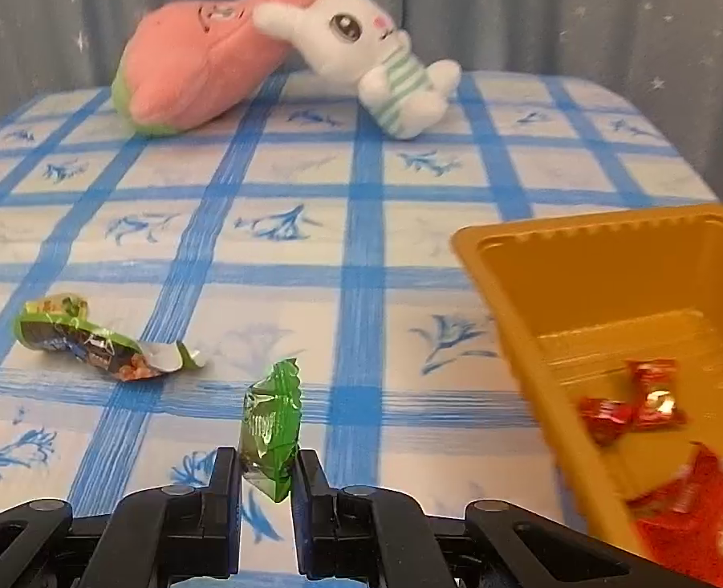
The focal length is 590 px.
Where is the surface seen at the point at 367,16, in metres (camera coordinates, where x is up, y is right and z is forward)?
(0.252, 0.012, 0.508)

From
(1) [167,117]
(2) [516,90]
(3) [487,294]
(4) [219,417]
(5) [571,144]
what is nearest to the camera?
(3) [487,294]

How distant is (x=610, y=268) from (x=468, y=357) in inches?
4.13

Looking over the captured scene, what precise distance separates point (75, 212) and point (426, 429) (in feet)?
1.15

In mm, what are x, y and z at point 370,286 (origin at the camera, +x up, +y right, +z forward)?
(5, 6, 389)

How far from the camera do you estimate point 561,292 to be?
1.124 feet

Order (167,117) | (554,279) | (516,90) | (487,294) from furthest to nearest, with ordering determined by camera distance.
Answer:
1. (516,90)
2. (167,117)
3. (554,279)
4. (487,294)

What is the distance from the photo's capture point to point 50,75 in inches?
30.39

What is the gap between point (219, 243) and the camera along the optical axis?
0.42m

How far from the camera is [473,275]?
29.4cm

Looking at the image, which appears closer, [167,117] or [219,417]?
[219,417]

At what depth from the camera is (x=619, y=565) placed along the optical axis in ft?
0.23

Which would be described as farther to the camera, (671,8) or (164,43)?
(671,8)

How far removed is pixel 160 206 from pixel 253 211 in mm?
80

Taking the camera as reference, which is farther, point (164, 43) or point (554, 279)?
point (164, 43)

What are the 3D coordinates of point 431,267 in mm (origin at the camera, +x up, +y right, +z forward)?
(18, 47, 404)

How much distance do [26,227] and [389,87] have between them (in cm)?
34.1

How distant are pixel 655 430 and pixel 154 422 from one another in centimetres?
27.0

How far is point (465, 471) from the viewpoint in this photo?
279 mm

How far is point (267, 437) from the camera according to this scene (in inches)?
5.06

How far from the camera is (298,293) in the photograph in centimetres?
38.3

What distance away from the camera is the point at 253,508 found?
0.855ft

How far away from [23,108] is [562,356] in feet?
2.47
